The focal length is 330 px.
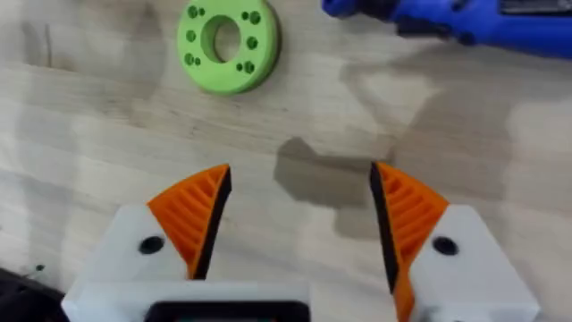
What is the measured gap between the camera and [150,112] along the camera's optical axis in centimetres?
33.0

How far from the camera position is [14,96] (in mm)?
387

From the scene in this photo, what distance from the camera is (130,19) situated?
31.7 centimetres

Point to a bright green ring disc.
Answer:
(227, 36)

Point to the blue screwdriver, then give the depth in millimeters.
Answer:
(473, 21), 195 millimeters

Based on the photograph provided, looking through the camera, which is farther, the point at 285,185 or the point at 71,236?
the point at 71,236

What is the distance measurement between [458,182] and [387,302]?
12.5cm

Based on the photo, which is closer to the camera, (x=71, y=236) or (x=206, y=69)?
(x=206, y=69)

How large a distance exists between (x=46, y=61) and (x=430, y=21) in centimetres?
39.1

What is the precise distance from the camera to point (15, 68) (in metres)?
0.378

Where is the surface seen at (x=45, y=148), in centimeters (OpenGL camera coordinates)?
(-29.1, 0.9, -38.8)

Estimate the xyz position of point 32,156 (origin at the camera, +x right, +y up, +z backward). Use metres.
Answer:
(-0.314, -0.001, -0.397)

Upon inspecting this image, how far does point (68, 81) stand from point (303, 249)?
31.0 centimetres

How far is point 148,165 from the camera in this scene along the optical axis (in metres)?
0.343

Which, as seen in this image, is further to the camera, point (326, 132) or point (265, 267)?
point (265, 267)

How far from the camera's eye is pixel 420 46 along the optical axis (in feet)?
0.795

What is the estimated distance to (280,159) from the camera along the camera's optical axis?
296 millimetres

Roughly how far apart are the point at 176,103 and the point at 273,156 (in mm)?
111

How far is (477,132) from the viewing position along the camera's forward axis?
24.2 centimetres
